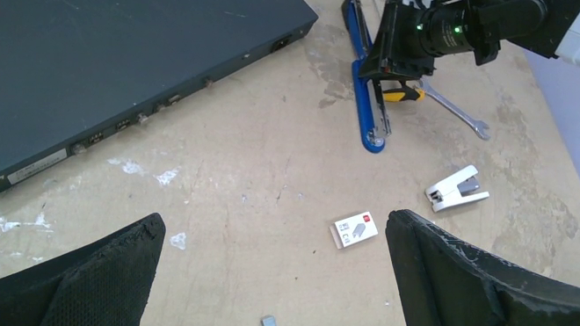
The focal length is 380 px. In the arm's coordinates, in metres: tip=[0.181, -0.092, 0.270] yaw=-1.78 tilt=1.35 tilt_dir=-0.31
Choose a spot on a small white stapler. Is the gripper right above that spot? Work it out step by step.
Small white stapler: at (450, 194)
Where the gripper would land: (181, 300)
Offset right in the picture ≈ 0.343 m
Offset up in the picture ≈ 0.155 m
Picture right, in the arm's axes = (cos(yaw), sin(yaw)) = (cos(-1.78), sin(-1.78)) = (-0.208, -0.978)
Picture up, in the arm's axes = (-sin(yaw), cos(yaw)) = (0.978, -0.208)
Move = offset right × picture right + offset up × picture up = 0.343 × (-0.208, -0.978) + 0.155 × (0.978, -0.208) = (0.080, -0.368) m
New position = tip + move = (0.181, -0.092) + (0.080, -0.368) = (0.261, -0.460) m
Length of the move = √(0.080² + (-0.368)²) = 0.377 m
Lined up (within 0.02 m)? 0.377 ≥ 0.02, so no
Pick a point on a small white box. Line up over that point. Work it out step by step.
Small white box: at (354, 229)
Where the gripper would land: (181, 300)
Offset right in the picture ≈ 0.188 m
Offset up in the picture ≈ 0.088 m
Picture right, in the arm's axes = (cos(yaw), sin(yaw)) = (cos(-1.78), sin(-1.78)) = (-0.208, -0.978)
Picture up, in the arm's axes = (-sin(yaw), cos(yaw)) = (0.978, -0.208)
Move = offset right × picture right + offset up × picture up = 0.188 × (-0.208, -0.978) + 0.088 × (0.978, -0.208) = (0.047, -0.202) m
New position = tip + move = (0.181, -0.092) + (0.047, -0.202) = (0.228, -0.294) m
Length of the move = √(0.047² + (-0.202)²) = 0.207 m
Lined up already (within 0.02 m)? 0.207 ≥ 0.02, so no
